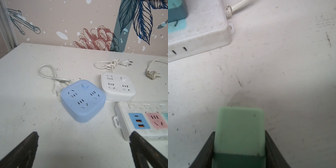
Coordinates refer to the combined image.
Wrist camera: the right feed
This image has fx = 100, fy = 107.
distance left right from fingers to the white power strip located at (191, 40)?
A: 5.0 centimetres to the left
B: 5.0 centimetres to the right
A: 5.0 centimetres to the left
7.7 centimetres forward along the gripper axis — would that still leave it short of the white power strip located at (191, 40)?
A: Yes
B: No
B: No
Based on the wrist camera, what up or down move of the end effector aligns it with the white power strip located at (191, 40)?
A: 7.6 centimetres down
B: 7.6 centimetres up
B: 7.6 centimetres up
